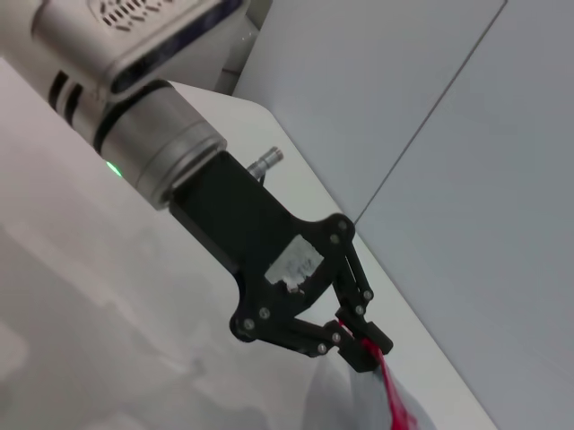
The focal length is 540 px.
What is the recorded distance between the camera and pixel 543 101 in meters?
0.491

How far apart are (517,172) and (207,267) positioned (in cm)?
29.7

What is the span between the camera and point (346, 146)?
70.3cm

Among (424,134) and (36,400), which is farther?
(424,134)

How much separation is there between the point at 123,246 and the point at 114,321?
7.5 centimetres

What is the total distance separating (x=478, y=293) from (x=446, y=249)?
0.187ft

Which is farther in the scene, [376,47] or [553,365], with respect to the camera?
[376,47]

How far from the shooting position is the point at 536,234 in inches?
19.30

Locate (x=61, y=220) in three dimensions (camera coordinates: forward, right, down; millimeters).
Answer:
(407, -172, 3)

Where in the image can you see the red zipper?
(394, 408)

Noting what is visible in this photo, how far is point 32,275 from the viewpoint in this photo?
1.167ft

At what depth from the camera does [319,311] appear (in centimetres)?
48.6

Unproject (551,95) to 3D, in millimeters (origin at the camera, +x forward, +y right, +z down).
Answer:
(486, 228, -107)

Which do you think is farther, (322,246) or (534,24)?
(534,24)

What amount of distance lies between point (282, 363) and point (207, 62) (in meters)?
0.617

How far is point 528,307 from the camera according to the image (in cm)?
49.4

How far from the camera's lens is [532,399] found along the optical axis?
1.600 ft

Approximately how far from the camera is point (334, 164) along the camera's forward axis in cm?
71.9
